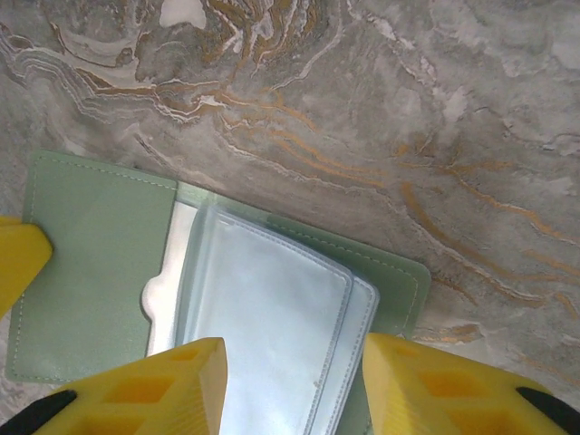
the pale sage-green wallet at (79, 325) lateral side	Left
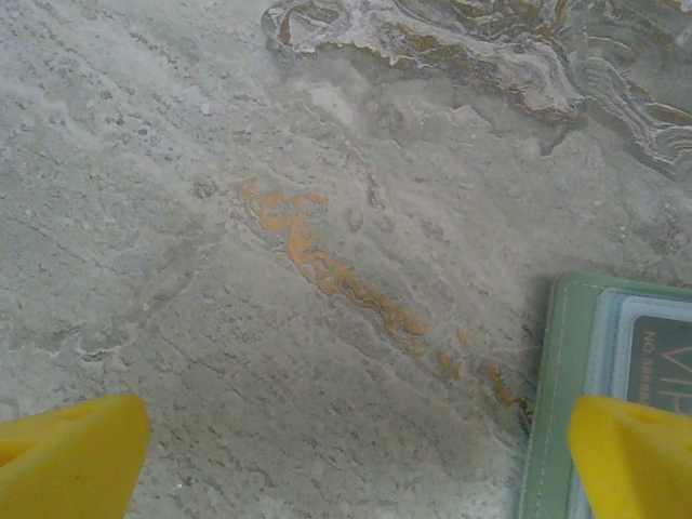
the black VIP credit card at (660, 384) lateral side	Right
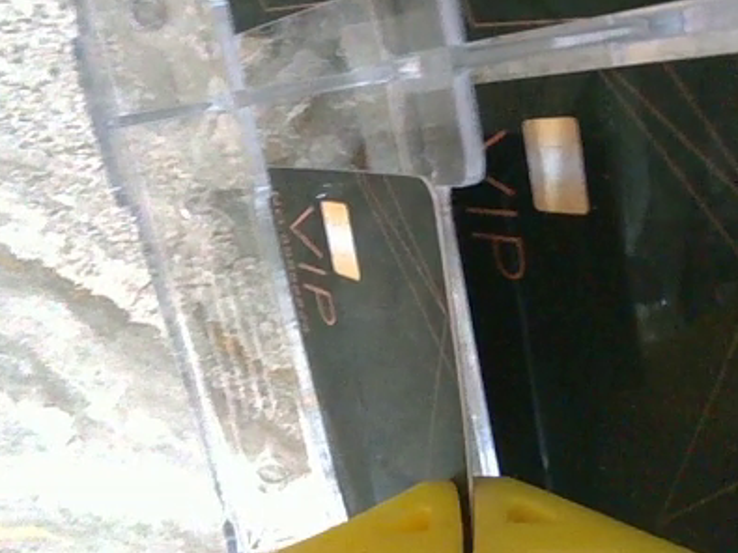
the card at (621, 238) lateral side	Right
